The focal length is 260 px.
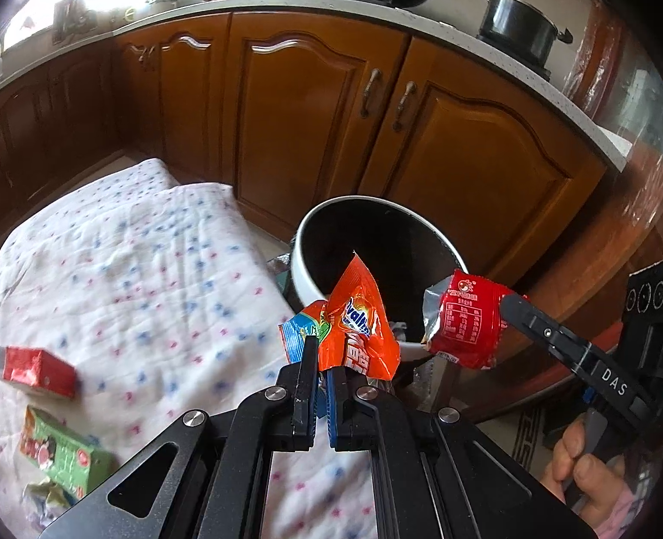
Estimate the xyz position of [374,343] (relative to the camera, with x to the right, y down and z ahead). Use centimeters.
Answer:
(2.0, 3.3, 11.5)

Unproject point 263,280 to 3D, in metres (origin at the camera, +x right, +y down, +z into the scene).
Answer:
(-0.062, 0.010, 0.234)

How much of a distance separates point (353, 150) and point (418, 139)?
5.89 inches

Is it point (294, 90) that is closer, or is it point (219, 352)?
point (219, 352)

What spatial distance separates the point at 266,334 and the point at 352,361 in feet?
0.384

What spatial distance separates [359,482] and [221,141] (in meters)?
0.872

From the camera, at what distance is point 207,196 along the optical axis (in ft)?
0.980

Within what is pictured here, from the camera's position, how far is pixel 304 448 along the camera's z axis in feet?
0.213

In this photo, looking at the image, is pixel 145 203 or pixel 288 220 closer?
pixel 145 203

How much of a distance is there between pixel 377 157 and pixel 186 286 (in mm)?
470

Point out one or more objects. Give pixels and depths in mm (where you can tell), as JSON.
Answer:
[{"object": "crumpled scrap", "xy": [46, 497]}, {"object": "white dotted cloth", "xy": [129, 285], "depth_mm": 199}, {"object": "orange wrapper", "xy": [359, 328], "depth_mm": 118}, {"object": "green carton", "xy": [65, 457]}, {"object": "red box", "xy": [35, 371]}, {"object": "red packet", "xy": [464, 326], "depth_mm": 158}]

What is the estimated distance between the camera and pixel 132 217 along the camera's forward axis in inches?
9.66

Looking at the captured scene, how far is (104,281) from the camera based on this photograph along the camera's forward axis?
190 mm

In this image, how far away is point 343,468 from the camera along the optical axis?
15.1 centimetres

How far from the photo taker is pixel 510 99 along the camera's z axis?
12.45 inches

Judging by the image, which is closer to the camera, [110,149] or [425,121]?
[425,121]

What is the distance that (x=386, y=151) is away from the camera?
20.24 inches

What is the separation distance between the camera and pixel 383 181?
0.564 m
